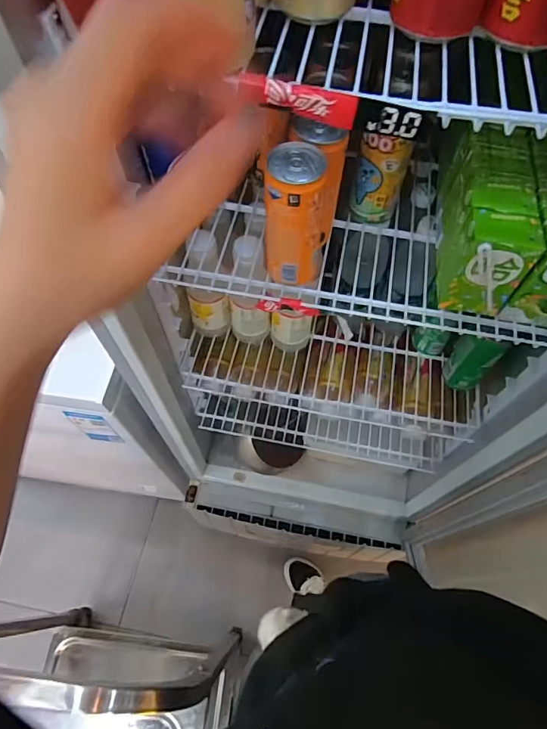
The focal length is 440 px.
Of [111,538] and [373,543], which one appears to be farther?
[111,538]

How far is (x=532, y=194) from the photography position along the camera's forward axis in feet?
1.386

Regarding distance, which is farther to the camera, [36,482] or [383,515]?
[36,482]

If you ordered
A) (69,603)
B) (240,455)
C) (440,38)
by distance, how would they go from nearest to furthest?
(440,38) < (240,455) < (69,603)

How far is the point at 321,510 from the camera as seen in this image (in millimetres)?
1093

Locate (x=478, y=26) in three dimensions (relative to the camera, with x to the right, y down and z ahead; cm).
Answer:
(15.3, -25.2, 31.7)

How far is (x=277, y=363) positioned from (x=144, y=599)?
2.940 ft

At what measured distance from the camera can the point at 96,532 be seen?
1.292 meters

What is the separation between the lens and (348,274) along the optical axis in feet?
2.419

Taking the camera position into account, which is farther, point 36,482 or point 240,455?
point 36,482

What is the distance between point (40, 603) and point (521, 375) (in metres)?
1.267

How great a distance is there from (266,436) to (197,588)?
2.188 feet

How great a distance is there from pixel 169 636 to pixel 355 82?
130.1cm

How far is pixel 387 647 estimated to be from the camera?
1.299ft

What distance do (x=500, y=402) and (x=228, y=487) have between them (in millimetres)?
676

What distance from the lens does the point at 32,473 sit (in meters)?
1.198

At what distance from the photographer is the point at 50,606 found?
3.887 ft

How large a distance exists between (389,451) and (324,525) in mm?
359

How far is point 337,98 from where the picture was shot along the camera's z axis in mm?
272

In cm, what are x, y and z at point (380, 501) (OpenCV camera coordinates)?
(25.7, 32.6, 105.1)

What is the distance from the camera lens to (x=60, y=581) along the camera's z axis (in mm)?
1218

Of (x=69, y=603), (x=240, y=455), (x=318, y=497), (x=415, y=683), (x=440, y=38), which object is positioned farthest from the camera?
(x=69, y=603)

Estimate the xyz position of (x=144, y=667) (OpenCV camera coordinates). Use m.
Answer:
(-0.314, 0.741, 1.112)
